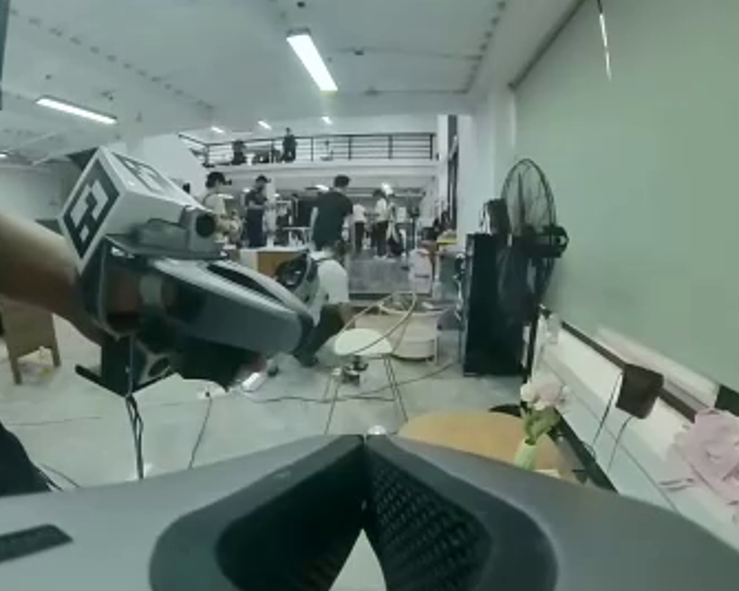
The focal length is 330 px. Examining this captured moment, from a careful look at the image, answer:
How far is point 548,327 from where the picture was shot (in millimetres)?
2078

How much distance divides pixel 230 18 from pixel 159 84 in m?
1.604

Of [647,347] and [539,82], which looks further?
[539,82]

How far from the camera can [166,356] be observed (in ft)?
0.685

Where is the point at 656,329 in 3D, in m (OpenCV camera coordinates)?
(1.324, 0.177, 1.258)

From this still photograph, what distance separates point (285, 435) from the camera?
1.760m

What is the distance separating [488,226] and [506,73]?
1859 millimetres

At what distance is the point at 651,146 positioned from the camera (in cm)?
120.3

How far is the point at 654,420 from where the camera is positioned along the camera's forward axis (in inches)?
43.86

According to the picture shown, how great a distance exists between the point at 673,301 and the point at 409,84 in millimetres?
3810

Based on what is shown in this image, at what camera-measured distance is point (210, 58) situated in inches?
108.60

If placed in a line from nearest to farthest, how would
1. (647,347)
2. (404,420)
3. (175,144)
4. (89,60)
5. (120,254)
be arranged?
(120,254) → (647,347) → (404,420) → (89,60) → (175,144)

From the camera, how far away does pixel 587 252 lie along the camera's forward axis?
1.879 metres

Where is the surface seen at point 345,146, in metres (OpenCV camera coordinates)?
(-0.415, -2.524, 5.294)

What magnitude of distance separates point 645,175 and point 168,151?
6391mm

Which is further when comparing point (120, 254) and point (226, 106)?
point (226, 106)

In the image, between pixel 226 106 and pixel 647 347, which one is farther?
pixel 226 106

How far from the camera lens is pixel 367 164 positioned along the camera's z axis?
5.244 metres

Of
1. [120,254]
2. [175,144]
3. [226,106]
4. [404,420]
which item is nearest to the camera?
[120,254]

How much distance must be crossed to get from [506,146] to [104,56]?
4.369 m

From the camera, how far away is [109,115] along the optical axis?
337.5 centimetres

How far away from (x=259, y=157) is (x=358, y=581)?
5.979 m

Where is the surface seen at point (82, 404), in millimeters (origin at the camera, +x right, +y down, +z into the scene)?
(-1941, 772, 1804)
